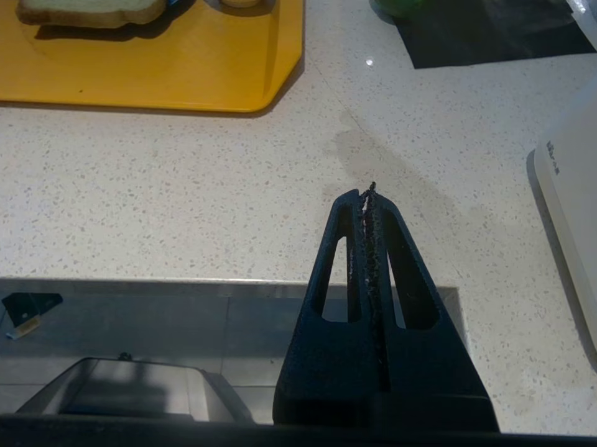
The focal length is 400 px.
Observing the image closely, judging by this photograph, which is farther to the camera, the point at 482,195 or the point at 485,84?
the point at 485,84

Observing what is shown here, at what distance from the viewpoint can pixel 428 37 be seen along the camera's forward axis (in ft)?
1.574

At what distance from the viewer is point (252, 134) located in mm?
399

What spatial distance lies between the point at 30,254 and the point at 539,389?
41.5 cm

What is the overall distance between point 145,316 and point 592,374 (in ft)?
3.623

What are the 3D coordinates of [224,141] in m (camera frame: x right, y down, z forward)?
(-0.071, -0.079, 0.394)

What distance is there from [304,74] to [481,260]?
0.880 feet

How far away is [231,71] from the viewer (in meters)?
0.438

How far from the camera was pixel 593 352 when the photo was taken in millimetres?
310

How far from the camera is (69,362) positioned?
3.641ft

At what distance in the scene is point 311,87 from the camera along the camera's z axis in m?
0.432

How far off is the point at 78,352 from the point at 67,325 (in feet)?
0.290

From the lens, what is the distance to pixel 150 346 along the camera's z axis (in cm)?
113.2

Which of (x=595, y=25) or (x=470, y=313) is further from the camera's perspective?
(x=595, y=25)

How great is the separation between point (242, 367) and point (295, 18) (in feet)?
3.061

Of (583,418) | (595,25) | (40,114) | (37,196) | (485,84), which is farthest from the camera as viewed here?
(595,25)

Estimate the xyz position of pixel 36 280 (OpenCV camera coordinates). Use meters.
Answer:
(-0.207, 0.046, 0.330)

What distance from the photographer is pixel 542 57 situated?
47.3cm

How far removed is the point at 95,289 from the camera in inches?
13.54

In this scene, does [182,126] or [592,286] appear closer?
[592,286]

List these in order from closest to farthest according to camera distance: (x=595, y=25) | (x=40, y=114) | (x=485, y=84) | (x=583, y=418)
(x=583, y=418) < (x=40, y=114) < (x=485, y=84) < (x=595, y=25)

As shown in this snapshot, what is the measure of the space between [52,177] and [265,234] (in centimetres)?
19.7

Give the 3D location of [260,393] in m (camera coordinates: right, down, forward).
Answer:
(-0.100, 0.460, 1.084)
